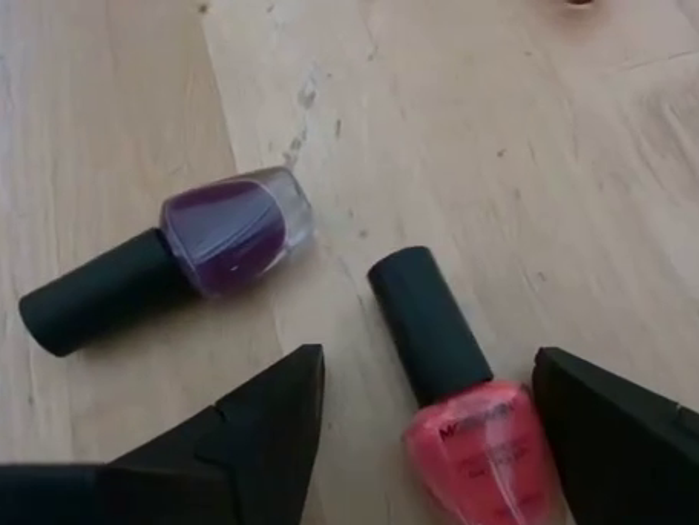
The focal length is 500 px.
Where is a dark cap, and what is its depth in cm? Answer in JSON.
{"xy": [440, 353], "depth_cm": 8.9}
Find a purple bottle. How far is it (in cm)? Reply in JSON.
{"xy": [236, 223], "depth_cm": 9.7}
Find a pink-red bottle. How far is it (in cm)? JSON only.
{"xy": [474, 435], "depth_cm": 8.2}
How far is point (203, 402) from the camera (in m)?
0.093
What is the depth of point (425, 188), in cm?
10.9
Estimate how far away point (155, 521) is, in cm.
4.2
